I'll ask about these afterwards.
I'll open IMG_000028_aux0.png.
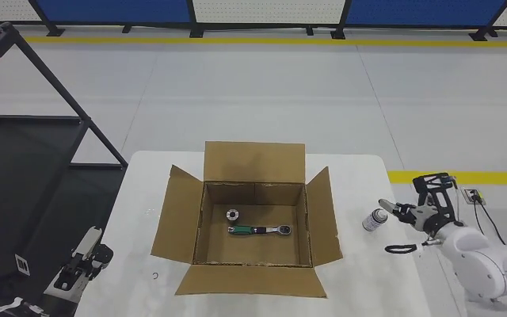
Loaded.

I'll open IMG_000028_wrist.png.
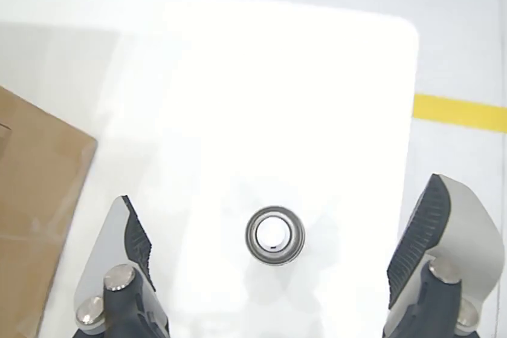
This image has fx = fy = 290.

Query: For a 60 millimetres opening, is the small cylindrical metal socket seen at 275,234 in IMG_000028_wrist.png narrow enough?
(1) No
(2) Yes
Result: (2) Yes
